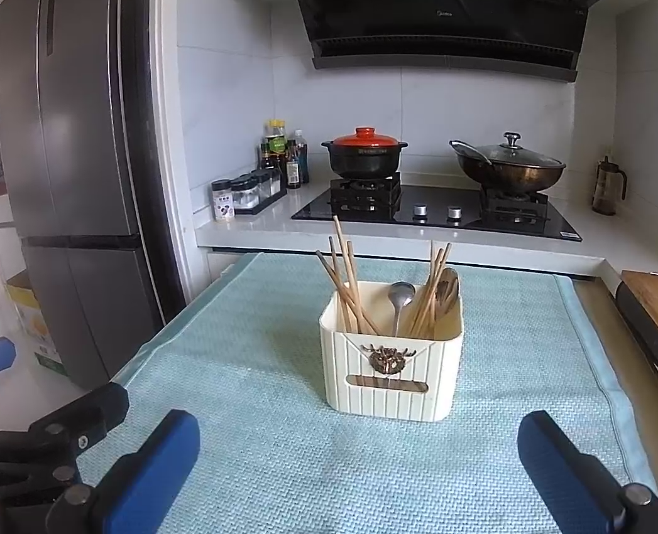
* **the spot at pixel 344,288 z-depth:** 504 millimetres
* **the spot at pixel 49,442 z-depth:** 91 millimetres
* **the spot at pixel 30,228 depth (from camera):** 1197 millimetres
